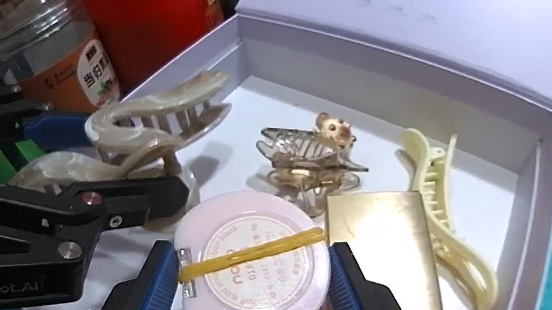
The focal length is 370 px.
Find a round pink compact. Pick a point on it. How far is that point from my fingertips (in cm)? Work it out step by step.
Where the fingertips would meet: at (255, 252), depth ~ 12.9 cm
Round pink compact: at (254, 275), depth ~ 10.8 cm
Ahead = object depth - fingertip depth = 10.8 - 12.9 = -2.1 cm
Right of the fingertips ~ -0.1 cm
Down from the fingertips ~ 0.2 cm
Total distance = sqrt(ahead**2 + right**2 + down**2) = sqrt((-2.1)**2 + (-0.1)**2 + 0.2**2) = 2.1 cm
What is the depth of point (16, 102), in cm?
15.3
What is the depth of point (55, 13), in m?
0.199
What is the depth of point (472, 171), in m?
0.193
